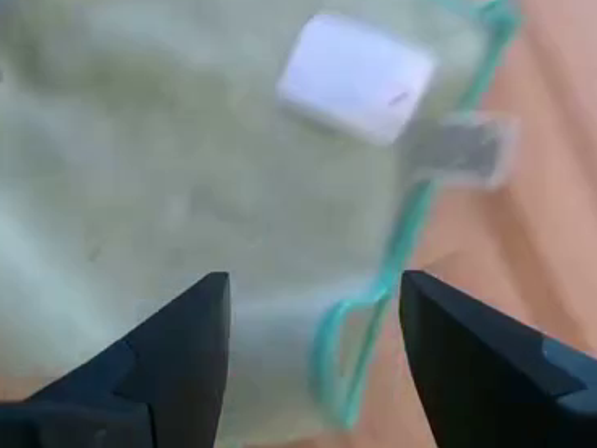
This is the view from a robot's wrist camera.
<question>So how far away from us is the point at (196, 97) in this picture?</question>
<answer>It's about 0.202 metres away.</answer>
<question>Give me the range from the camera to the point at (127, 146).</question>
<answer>0.200 metres.</answer>
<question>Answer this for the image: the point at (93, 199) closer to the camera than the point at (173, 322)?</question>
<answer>No.</answer>
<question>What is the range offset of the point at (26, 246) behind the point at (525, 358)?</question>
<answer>Something like 0.127 metres.</answer>
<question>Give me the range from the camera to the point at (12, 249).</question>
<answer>Somewhere near 0.197 metres.</answer>
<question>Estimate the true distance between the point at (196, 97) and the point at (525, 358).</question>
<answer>Close to 0.163 metres.</answer>
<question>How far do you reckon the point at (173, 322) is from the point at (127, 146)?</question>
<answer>approx 0.137 metres</answer>
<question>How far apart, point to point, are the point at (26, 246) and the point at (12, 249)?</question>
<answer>Straight line: 0.006 metres.</answer>
